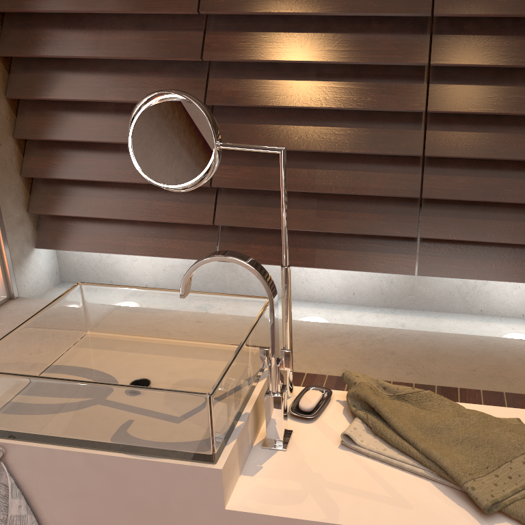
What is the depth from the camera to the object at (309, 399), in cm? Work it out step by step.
Edges: (317, 389), (303, 412)
Physical size across the view ≈ 5.1 cm
Size in pixels = √((317 − 303)² + (412 − 389)²) = 27 px
Focal length ≈ 610 px
Depth = focal length × physical size / size in pixels = 610 × 5.1 / 27 = 115.2 cm
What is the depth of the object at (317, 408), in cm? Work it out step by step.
Edges: (324, 387), (299, 417)
Physical size across the view ≈ 7.7 cm
Size in pixels = √((324 − 299)² + (417 − 387)²) = 39 px
Depth = focal length × physical size / size in pixels = 610 × 7.7 / 39 = 120.4 cm
